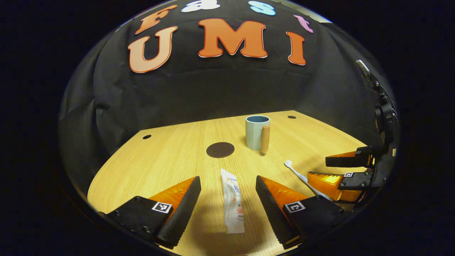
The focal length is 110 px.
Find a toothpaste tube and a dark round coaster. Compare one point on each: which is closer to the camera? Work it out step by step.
Toothpaste tube: at (233, 201), depth ≈ 16.4 cm
Dark round coaster: at (220, 149), depth ≈ 33.2 cm
Compare the depths: 16.4 < 33.2
Closer: toothpaste tube
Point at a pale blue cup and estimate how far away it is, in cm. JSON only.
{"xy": [256, 132], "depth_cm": 29.6}
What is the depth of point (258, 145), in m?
0.309
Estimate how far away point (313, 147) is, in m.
0.291
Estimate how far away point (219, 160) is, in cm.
28.8
